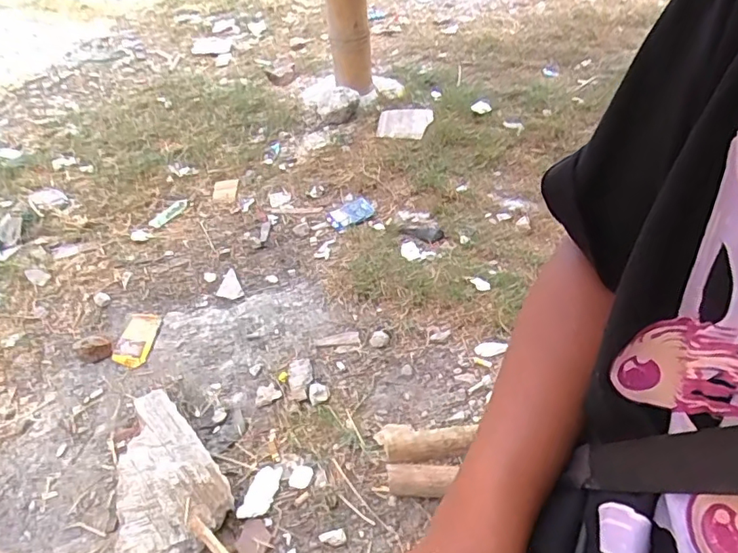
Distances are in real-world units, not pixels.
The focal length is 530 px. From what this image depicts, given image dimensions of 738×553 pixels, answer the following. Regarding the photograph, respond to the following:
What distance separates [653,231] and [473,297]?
0.746m

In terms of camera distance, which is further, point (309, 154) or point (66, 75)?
point (66, 75)

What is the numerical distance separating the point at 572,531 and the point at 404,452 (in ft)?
1.423

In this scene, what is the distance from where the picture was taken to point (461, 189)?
4.030 ft

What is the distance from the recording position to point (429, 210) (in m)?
1.190

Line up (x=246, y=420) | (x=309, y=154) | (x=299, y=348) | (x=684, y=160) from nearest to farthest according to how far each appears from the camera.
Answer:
1. (x=684, y=160)
2. (x=246, y=420)
3. (x=299, y=348)
4. (x=309, y=154)

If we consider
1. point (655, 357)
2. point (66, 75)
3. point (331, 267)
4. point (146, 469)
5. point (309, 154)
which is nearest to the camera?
point (655, 357)

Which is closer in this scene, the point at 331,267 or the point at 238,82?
the point at 331,267

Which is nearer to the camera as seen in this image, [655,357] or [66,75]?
[655,357]

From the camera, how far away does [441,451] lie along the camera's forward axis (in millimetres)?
707

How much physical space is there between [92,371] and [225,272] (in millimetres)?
307

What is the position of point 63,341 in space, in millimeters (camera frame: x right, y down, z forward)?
(-551, 116, 948)

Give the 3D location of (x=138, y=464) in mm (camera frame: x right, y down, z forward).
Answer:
(-300, 246, 685)

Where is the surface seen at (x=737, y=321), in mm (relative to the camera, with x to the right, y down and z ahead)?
(132, 16, 188)

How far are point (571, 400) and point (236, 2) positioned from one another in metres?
2.155

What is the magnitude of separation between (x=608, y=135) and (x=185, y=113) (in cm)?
147.4

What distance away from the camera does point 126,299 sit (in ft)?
3.349

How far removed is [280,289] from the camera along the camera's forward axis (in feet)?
3.364

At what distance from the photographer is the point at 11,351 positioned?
0.927 meters

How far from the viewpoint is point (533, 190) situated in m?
1.214

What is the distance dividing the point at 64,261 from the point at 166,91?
758 millimetres

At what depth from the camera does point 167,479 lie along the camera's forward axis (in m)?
0.678

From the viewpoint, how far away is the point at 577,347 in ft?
1.036
